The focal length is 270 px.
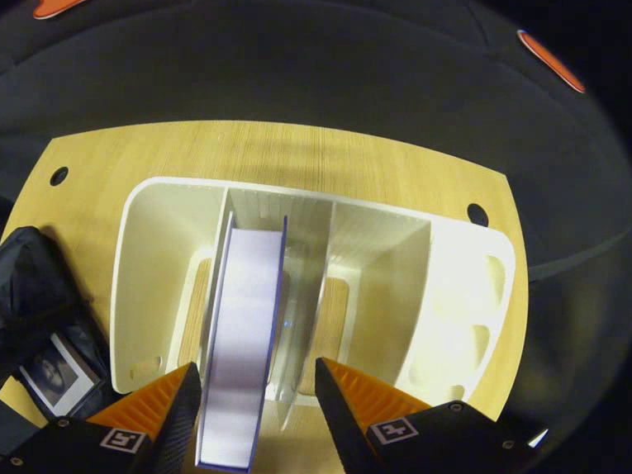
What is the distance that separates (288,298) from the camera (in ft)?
1.044

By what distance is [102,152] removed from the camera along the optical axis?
1.238 ft

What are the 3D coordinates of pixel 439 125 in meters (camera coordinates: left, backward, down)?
(-0.212, -0.358, -0.202)

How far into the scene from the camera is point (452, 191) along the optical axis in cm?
42.9

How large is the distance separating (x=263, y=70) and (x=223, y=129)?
170 millimetres

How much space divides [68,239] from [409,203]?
23.10 inches

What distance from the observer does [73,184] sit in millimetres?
347

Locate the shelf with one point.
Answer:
[459,285]

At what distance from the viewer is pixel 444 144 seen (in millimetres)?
415

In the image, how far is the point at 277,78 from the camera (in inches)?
11.80

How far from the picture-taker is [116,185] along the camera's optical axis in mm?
355

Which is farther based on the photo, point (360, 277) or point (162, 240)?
point (360, 277)

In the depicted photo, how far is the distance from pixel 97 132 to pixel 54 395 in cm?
62.1

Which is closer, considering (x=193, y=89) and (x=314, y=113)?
(x=193, y=89)

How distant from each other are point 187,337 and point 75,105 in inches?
20.46

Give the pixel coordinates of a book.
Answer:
(244, 325)

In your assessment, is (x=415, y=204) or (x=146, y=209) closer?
(x=146, y=209)

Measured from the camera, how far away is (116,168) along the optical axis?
1.206 ft

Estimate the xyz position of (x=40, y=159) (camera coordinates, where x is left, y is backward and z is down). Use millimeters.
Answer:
(658, -357, -257)
